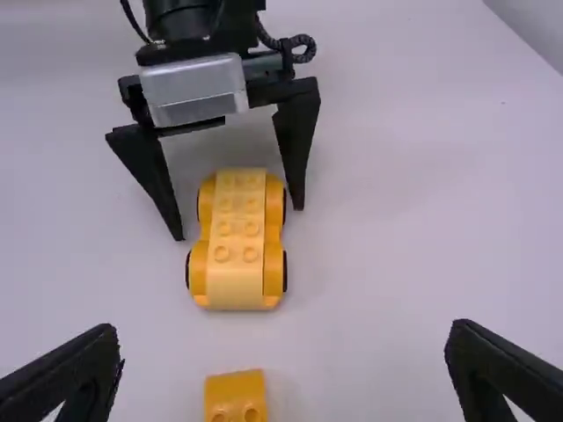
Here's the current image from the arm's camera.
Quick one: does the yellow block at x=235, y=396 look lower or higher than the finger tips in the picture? The yellow block at x=235, y=396 is lower in the picture.
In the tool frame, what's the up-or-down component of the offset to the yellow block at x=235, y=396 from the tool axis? Nudge it 8.9 cm down.
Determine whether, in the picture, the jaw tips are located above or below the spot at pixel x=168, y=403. In the picture, the jaw tips are above the spot at pixel x=168, y=403.
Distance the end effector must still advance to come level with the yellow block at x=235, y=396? 4.8 cm from the fingertips.
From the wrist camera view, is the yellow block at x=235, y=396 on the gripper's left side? yes
